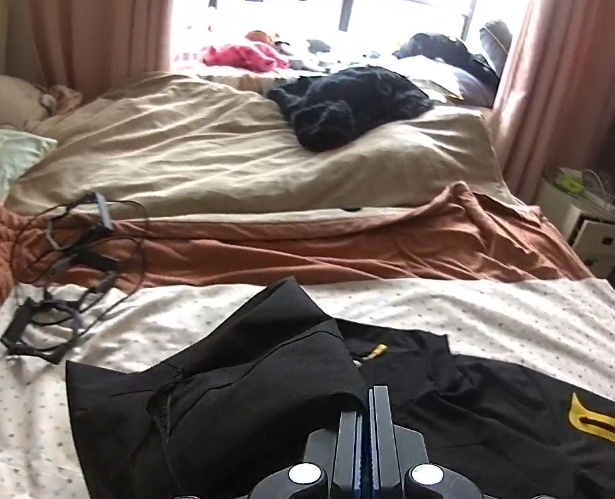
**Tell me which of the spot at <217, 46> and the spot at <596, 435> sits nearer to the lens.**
The spot at <596, 435>.

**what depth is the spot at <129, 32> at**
102.8 cm.

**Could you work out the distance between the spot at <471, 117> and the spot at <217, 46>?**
96.0 cm.

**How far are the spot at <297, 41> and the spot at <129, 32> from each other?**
86.7 cm.

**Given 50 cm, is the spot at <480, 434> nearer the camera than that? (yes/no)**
Yes.

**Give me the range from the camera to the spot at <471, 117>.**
104.7 cm.

